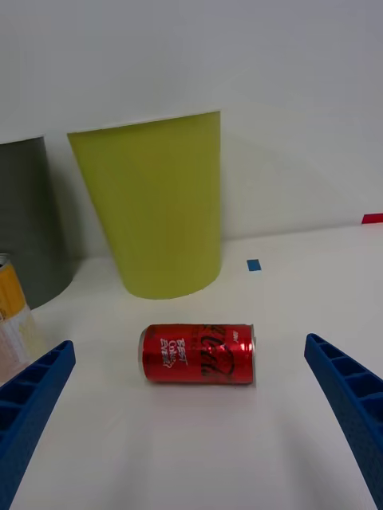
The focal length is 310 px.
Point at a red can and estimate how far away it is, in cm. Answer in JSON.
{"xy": [161, 353], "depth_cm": 27.8}
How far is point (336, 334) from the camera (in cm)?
33.3
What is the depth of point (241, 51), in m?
0.46
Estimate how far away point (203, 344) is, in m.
0.27
